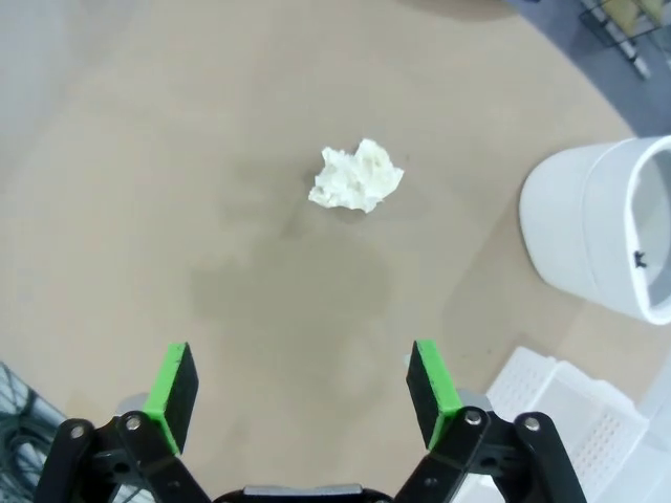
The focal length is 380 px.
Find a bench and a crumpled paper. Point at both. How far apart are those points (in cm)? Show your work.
Bench: at (137, 137), depth ≈ 27.6 cm
Crumpled paper: at (356, 176), depth ≈ 28.0 cm
Gap in the image plane ≈ 18.4 cm
Depth gap = 28.0 - 27.6 = 0.4 cm
Distance = sqrt(gap in the image plane^2 + depth gap^2) = sqrt(18.4^2 + 0.4^2) = 18.4 cm
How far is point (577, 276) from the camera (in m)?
0.264
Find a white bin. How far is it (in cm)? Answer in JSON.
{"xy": [588, 240], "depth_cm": 23.0}
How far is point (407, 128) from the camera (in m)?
0.298
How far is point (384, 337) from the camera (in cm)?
32.2
